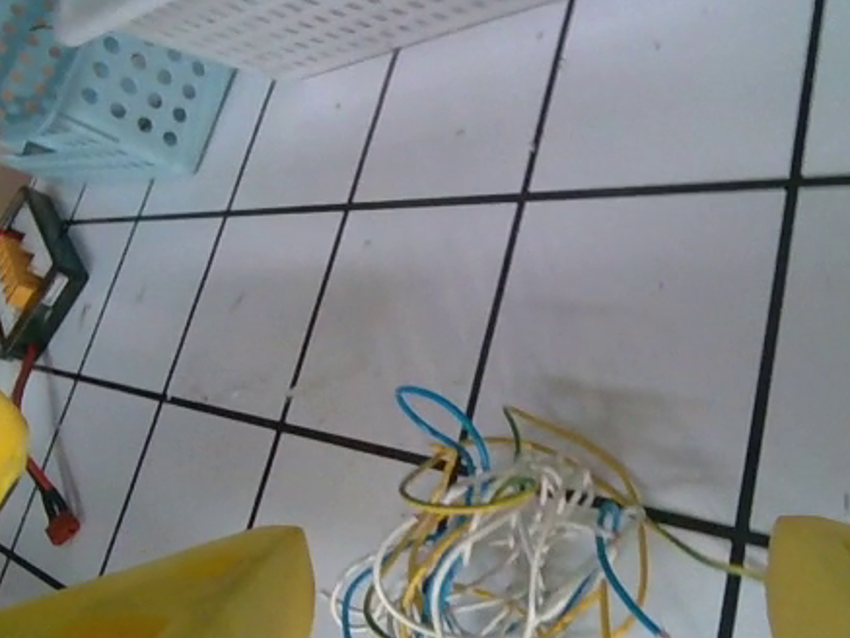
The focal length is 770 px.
- To slide the pale blue basket at pixel column 111, row 107 toward the centre of the photo, which side of it should you push on, left or right? Format: JSON
- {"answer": "left"}
- Which way should the camera turn, right or left, for the pale blue basket at pixel column 111, row 107 to leave the frame before whatever is at the centre of the current view does? Format: JSON
- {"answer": "right"}
